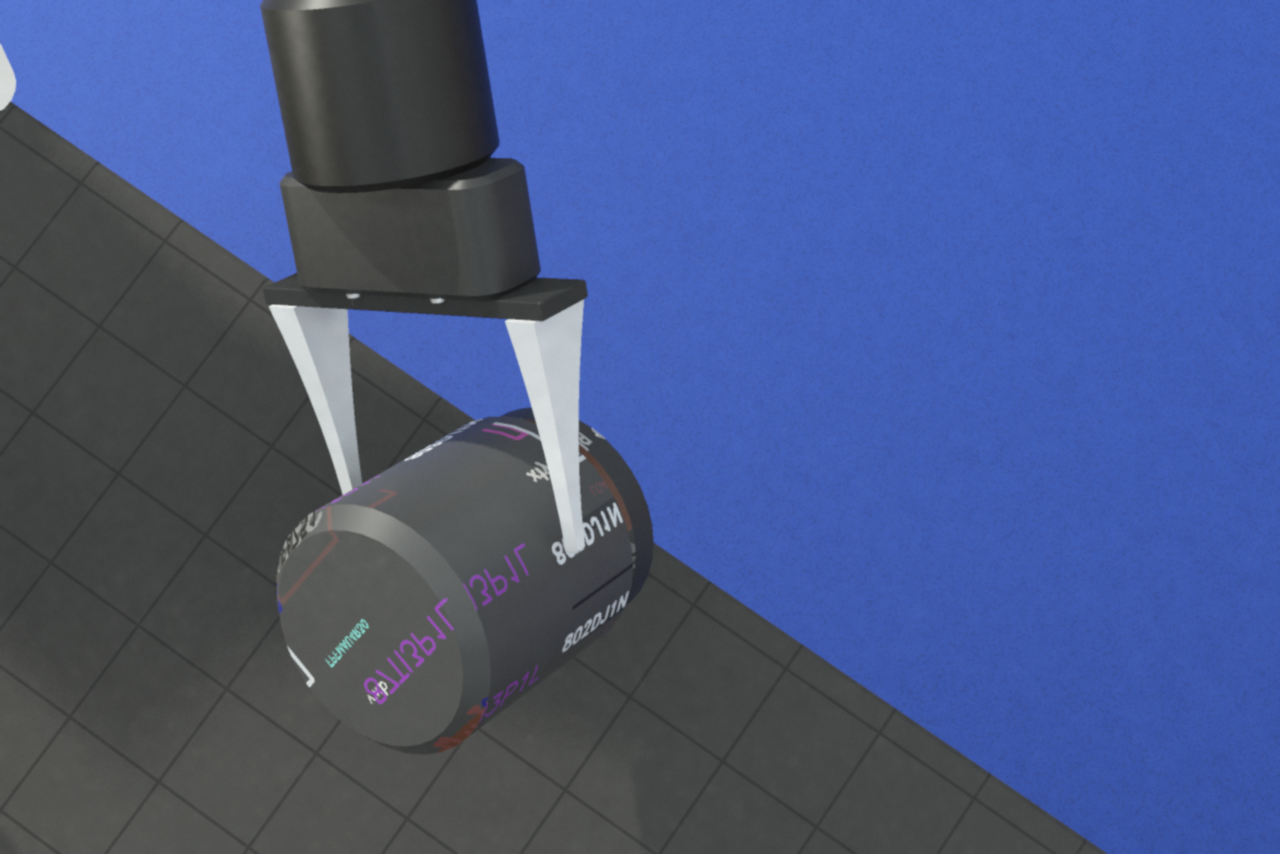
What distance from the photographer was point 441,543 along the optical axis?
0.66 m

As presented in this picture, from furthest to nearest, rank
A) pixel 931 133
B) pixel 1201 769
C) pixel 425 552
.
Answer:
pixel 931 133, pixel 1201 769, pixel 425 552

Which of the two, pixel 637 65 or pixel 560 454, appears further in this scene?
pixel 637 65

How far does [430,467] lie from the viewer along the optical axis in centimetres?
69.7

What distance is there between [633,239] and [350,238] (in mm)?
978

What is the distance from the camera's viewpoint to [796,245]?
5.402 ft

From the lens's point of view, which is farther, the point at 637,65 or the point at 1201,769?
the point at 637,65

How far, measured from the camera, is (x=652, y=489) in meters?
1.61

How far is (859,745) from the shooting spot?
0.82 metres

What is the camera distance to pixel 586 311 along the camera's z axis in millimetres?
1637

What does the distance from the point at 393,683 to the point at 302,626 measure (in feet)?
0.12

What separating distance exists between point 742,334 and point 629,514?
35.90 inches

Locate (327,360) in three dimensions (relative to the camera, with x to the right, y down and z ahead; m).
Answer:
(-0.102, -0.022, 0.721)

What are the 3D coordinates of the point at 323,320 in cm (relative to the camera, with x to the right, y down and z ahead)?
(-10.3, -3.5, 71.8)

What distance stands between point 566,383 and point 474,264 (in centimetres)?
4.7

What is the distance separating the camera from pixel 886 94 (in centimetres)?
167.1

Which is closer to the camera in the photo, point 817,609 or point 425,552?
point 425,552

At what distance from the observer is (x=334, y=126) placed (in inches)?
25.34

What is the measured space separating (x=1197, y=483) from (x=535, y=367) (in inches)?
40.95

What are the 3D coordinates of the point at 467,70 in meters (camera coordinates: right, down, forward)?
(-0.051, -0.105, 0.652)

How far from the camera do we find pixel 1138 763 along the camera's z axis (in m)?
1.56

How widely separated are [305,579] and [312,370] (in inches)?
2.84

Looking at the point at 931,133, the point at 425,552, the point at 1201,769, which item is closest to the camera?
the point at 425,552
